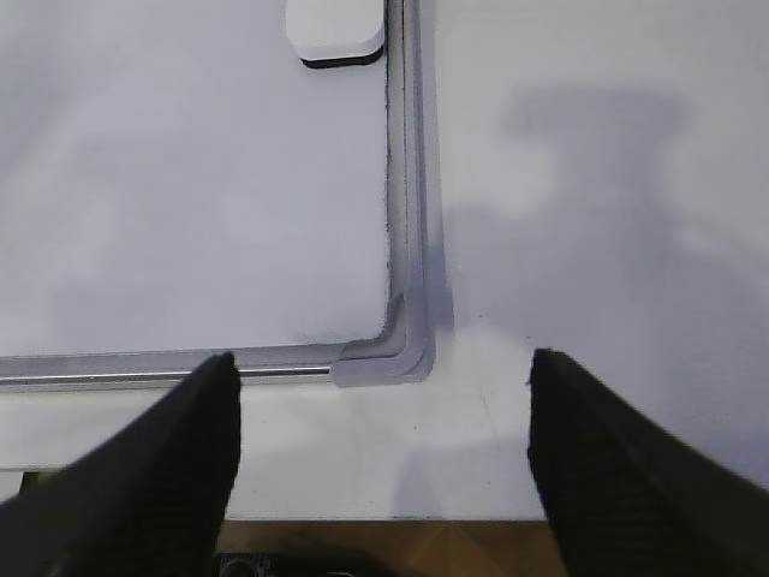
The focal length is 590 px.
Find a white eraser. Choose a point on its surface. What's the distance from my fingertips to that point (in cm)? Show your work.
Where the fingertips would meet: at (381, 390), depth ≈ 12.1 cm
White eraser: at (329, 33), depth ≈ 36.3 cm
Ahead = object depth - fingertip depth = 36.3 - 12.1 = 24.2 cm
Right of the fingertips ≈ -3.4 cm
Down from the fingertips ≈ -16.9 cm
Straight-line distance = √(ahead² + right² + down²) = √(24.2² + (-3.4)² + (-16.9)²) = 29.7 cm
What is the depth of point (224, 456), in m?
0.111
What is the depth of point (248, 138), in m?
0.377
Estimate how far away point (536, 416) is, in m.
0.117
